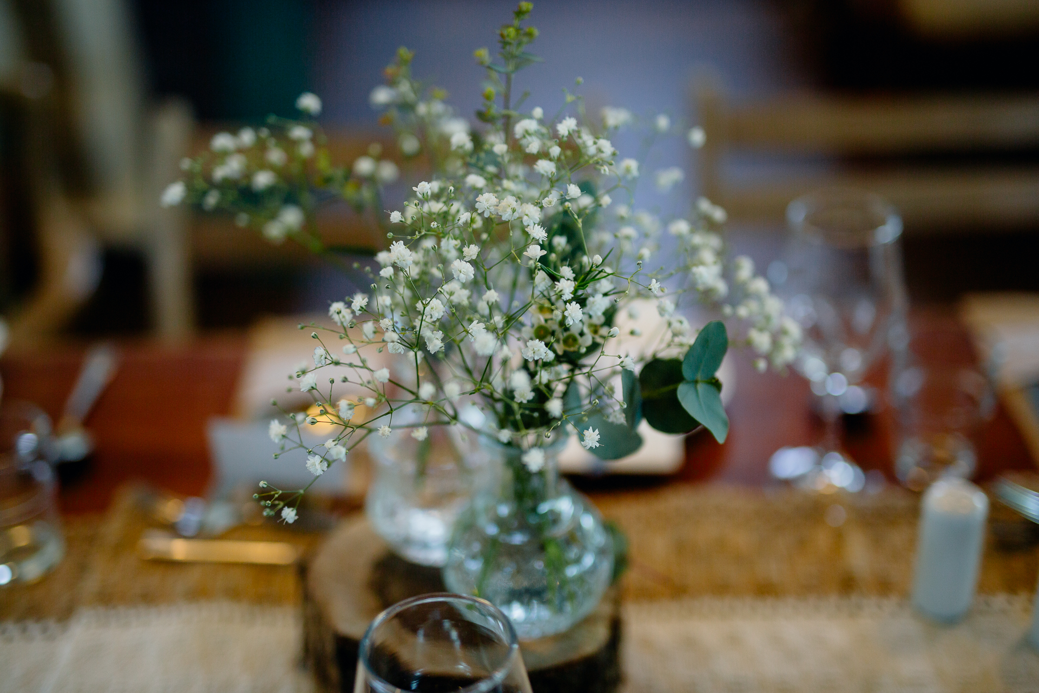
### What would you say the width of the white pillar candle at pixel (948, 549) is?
3.6 centimetres

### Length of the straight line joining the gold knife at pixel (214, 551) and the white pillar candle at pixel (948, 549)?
43.3 centimetres

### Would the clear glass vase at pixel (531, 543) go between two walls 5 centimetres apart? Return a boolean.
False

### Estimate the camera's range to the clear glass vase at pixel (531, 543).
68.4 centimetres

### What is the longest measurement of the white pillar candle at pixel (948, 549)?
7.9 centimetres

